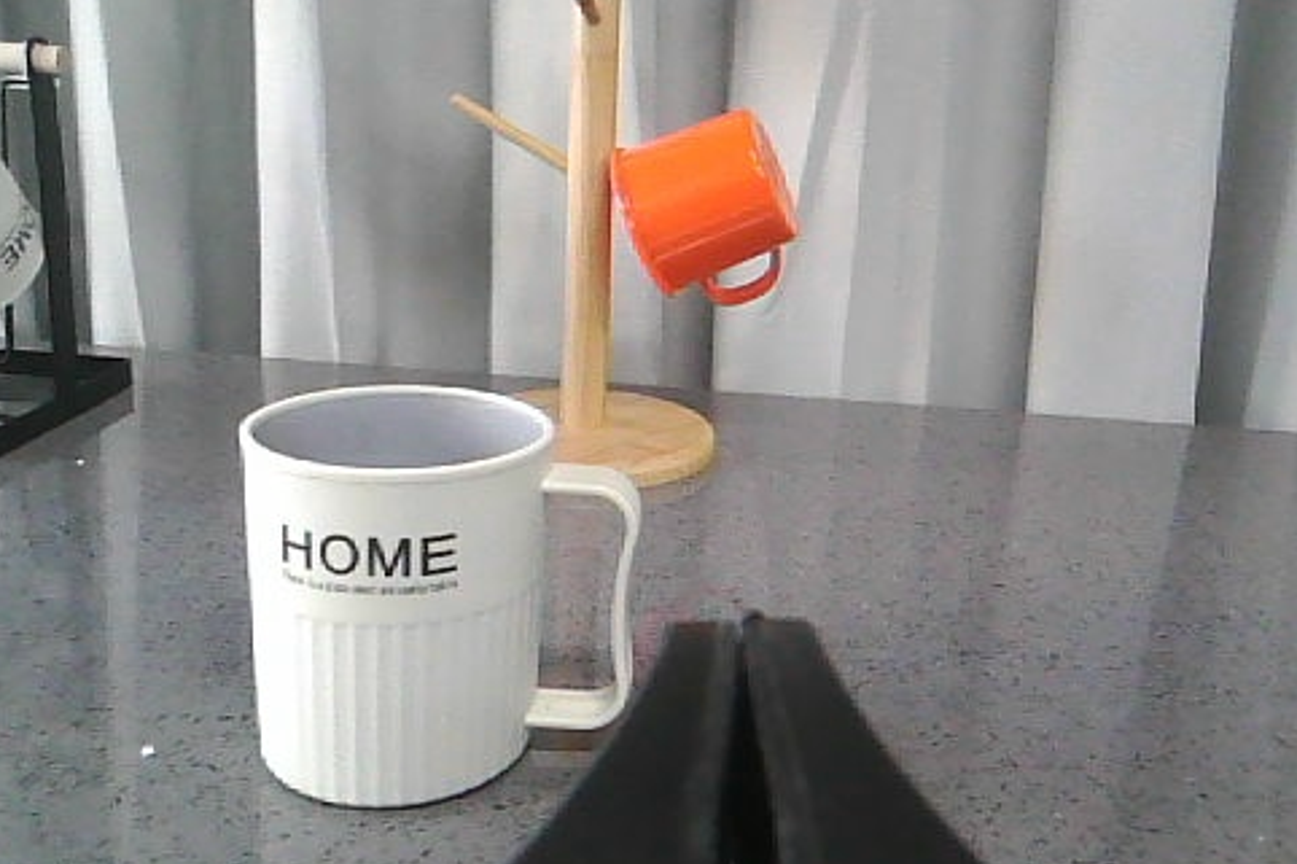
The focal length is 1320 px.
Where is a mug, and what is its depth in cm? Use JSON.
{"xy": [407, 593], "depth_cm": 33.5}
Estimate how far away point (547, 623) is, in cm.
47.3
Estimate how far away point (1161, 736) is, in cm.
42.0
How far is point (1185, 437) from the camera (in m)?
0.736
